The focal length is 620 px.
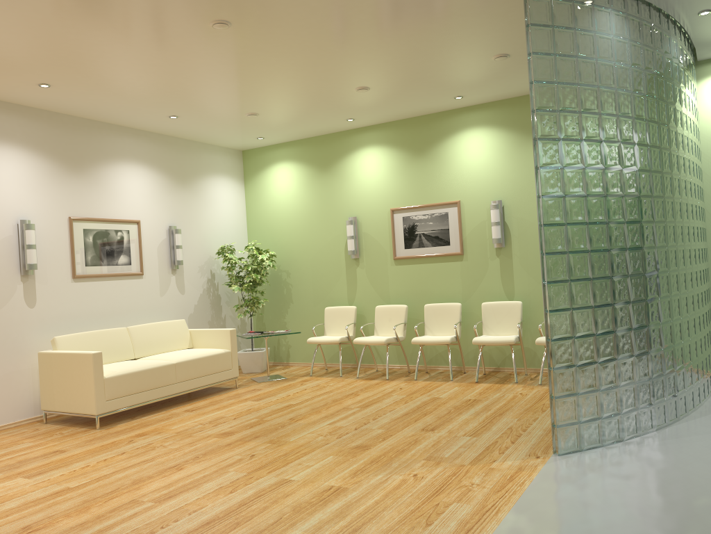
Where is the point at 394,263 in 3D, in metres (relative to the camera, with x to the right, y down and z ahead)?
(0.53, -0.04, 8.37)

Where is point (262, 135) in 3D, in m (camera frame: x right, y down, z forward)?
(-1.32, -1.85, 8.71)

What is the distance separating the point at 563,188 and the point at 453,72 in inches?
101

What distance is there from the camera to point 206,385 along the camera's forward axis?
7.23 meters

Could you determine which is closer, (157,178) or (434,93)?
(434,93)

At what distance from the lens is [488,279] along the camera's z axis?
7.72m

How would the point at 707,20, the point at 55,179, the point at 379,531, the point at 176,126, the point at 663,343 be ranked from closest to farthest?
the point at 379,531
the point at 663,343
the point at 707,20
the point at 55,179
the point at 176,126

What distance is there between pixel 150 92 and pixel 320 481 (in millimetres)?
4427

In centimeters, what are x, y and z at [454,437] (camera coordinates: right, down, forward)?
(79, 135, 490)

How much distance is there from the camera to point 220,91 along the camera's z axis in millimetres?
6522

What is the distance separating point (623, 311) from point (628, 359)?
13.8 inches

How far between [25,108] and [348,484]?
534 centimetres

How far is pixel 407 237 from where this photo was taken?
827 centimetres

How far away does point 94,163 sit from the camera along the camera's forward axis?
7.30m

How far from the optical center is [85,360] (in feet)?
19.6

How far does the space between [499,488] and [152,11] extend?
13.3ft

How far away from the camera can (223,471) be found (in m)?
4.39

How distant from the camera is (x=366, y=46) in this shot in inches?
216

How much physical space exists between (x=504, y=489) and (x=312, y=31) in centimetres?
376

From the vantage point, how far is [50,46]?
5.02 meters

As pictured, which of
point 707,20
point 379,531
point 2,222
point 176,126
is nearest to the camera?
point 379,531

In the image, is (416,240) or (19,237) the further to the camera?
(416,240)

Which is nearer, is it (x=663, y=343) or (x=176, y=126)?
(x=663, y=343)
